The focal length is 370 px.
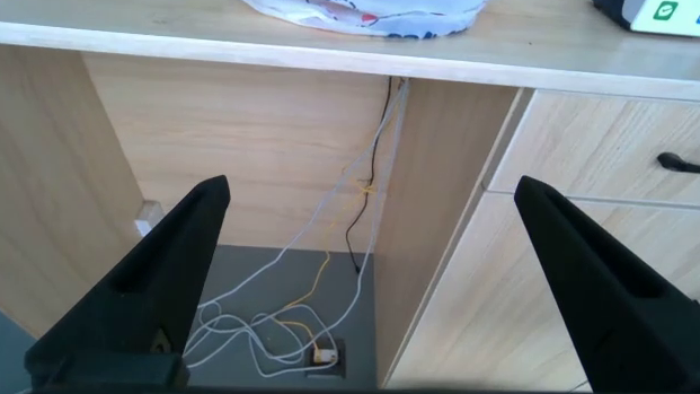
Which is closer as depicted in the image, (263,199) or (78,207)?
(78,207)

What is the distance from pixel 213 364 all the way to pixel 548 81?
3.479ft

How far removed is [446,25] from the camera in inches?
13.75

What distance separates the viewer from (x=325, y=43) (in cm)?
32.3

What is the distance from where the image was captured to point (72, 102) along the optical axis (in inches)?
32.19

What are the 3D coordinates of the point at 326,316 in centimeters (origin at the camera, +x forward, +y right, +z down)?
(114.1, -7.3, 36.4)

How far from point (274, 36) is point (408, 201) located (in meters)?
0.515

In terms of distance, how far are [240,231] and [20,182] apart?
61.4 cm

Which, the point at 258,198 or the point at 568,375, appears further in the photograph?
the point at 258,198

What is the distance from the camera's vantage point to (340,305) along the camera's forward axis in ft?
3.820

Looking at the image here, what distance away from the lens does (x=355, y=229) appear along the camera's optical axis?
3.970 feet

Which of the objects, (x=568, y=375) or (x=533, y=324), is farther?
(x=568, y=375)

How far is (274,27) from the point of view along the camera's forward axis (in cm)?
33.8

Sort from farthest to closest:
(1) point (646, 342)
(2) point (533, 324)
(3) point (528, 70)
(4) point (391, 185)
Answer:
(4) point (391, 185), (2) point (533, 324), (3) point (528, 70), (1) point (646, 342)

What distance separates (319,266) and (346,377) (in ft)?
1.143

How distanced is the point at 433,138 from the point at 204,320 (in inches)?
34.47

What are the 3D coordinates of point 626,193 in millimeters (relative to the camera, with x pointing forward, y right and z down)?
(427, 311, -4)

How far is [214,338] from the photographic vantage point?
1081 millimetres

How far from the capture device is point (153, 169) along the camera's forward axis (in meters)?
1.059

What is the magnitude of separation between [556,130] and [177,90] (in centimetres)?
81.5

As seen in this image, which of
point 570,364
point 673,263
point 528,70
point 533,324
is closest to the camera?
point 528,70

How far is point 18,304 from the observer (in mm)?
717

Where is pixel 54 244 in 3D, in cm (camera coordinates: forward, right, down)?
(79.0, -62.3, 10.0)
